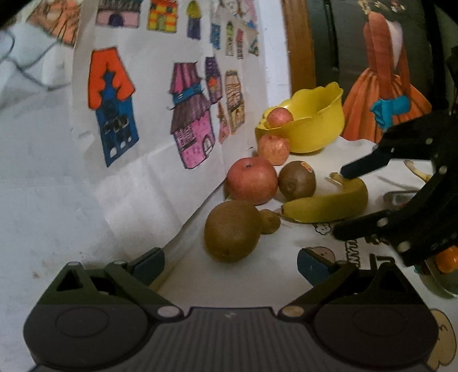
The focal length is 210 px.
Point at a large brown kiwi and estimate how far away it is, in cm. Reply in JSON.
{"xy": [232, 229], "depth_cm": 18.8}
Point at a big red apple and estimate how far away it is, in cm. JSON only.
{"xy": [252, 181], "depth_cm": 26.1}
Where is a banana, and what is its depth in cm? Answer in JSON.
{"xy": [349, 203], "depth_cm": 23.0}
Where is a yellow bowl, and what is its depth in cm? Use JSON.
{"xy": [307, 133], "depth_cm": 38.3}
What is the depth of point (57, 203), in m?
0.089
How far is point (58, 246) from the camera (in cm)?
8.8
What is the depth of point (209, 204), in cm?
25.6
